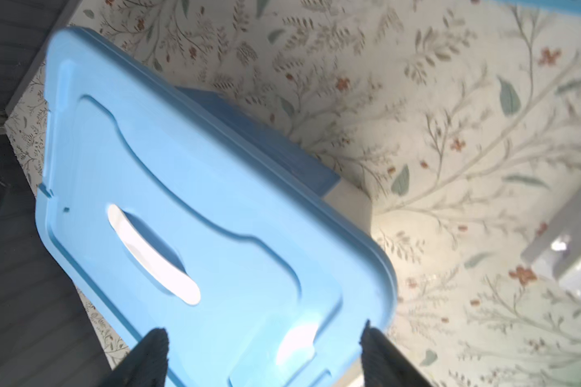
the blue lid seen at x=195, y=242 along-axis offset from the jaw tips:
10 centimeters
left/right shift for the blue lid seen at x=195, y=242:
5 centimeters left
